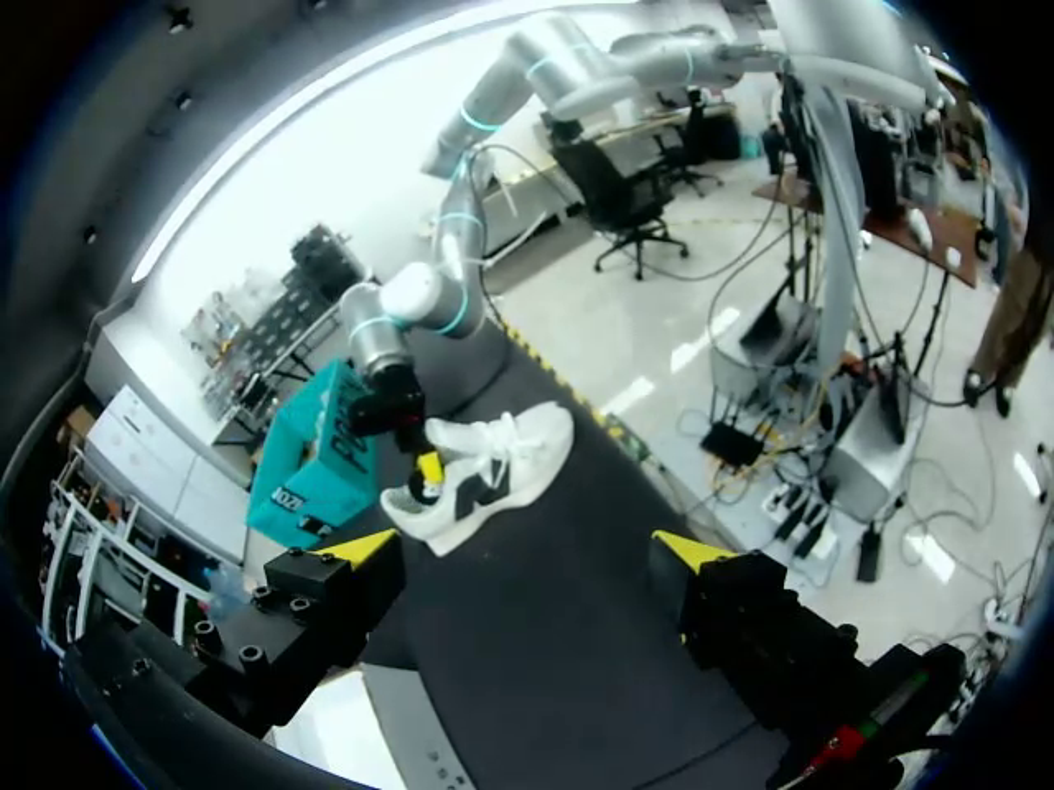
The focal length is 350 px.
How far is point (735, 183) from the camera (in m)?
2.470
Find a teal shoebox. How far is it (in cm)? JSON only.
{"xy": [317, 473], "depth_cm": 52.9}
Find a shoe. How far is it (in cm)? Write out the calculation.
Pixel: (503, 461)
Endpoints: (389, 516), (567, 409)
Apparent size = sqrt((567 - 389)^2 + (516 - 409)^2) = 208 px
Real size: about 28.8 cm
Depth = focal length * real size / apparent size = 350 * 28.8 / 208 = 48.5 cm
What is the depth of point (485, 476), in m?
0.455
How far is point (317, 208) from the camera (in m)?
2.309
